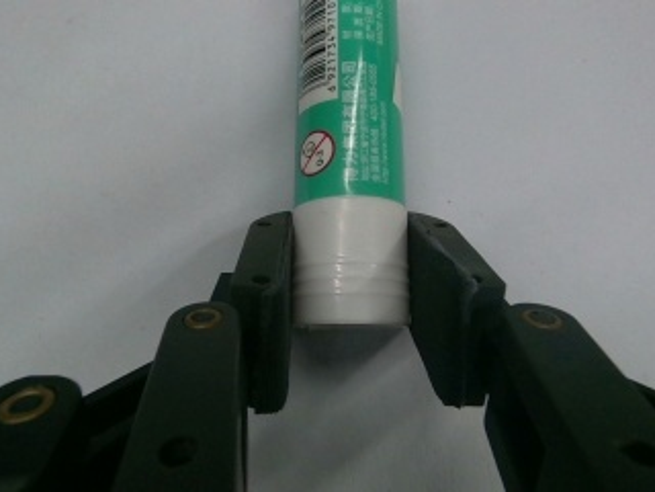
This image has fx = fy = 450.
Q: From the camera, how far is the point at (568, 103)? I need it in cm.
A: About 12.4 cm
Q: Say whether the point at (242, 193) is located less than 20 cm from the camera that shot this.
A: Yes
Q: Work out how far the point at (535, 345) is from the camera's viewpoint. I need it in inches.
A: About 2.5 in
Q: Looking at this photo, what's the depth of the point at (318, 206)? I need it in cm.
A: About 8.5 cm
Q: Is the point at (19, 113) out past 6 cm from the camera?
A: Yes
